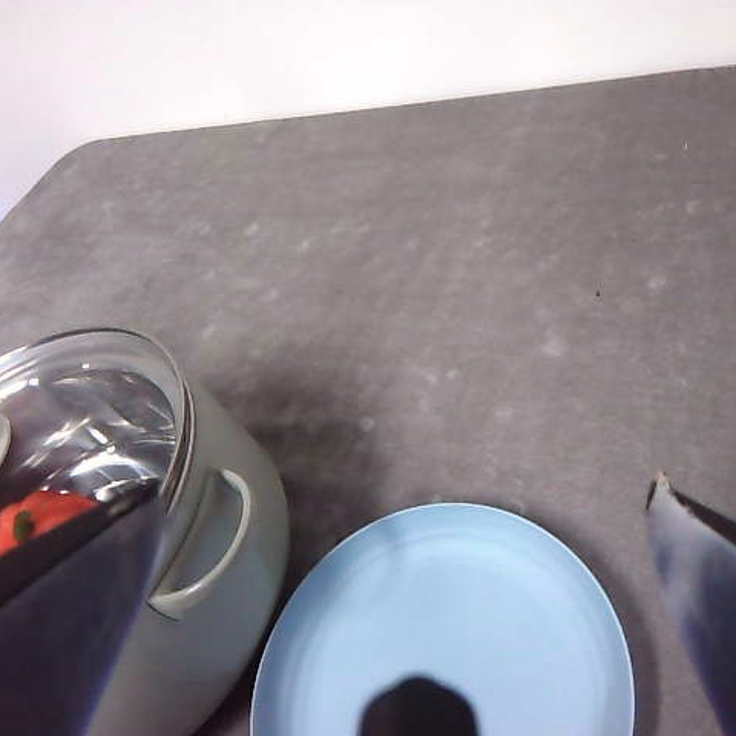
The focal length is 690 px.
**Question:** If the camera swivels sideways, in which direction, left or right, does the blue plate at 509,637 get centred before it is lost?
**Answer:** right

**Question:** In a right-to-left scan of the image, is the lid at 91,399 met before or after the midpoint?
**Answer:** after

